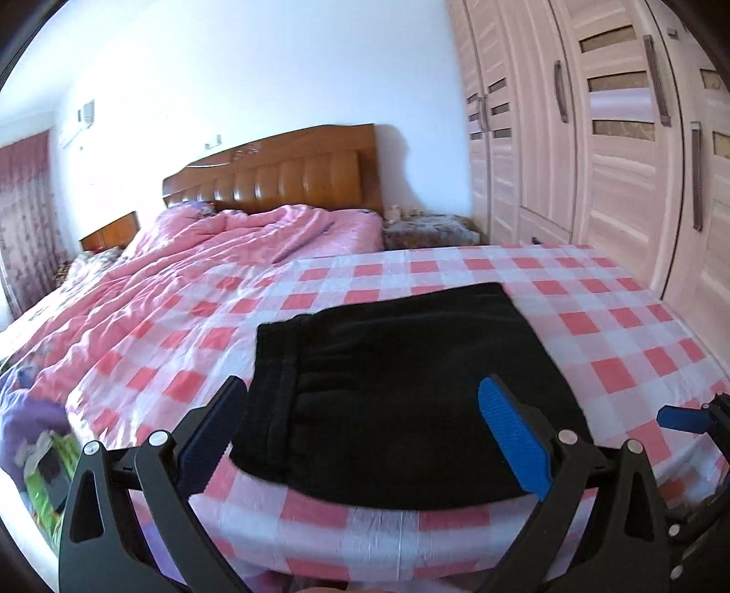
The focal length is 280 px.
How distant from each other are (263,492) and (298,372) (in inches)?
4.68

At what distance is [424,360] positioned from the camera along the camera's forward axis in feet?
0.83

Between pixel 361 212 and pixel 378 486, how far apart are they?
5.063ft

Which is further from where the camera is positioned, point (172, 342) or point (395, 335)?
point (172, 342)

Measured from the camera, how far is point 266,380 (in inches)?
8.95

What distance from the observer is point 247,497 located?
0.19 m

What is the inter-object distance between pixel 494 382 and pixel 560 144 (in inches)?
35.46

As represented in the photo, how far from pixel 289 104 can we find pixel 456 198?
51.30 inches

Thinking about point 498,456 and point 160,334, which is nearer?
point 498,456

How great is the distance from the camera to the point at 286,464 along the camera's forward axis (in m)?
0.16

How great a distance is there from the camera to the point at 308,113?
5.054ft

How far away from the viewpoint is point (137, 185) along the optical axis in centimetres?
182.7

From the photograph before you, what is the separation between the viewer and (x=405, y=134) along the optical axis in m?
1.57

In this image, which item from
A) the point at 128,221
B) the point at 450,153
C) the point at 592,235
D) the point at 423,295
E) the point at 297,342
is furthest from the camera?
the point at 128,221

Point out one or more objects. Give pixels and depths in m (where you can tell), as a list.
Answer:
- pink quilt (219, 256): 0.901 m
- black pants (402, 392): 0.212 m
- checked sheet (607, 347)

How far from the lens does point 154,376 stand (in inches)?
13.22

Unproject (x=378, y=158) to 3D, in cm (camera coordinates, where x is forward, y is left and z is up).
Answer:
(166.3, -9.6, 91.3)

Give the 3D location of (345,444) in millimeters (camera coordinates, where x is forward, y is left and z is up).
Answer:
(167, 12, -95)
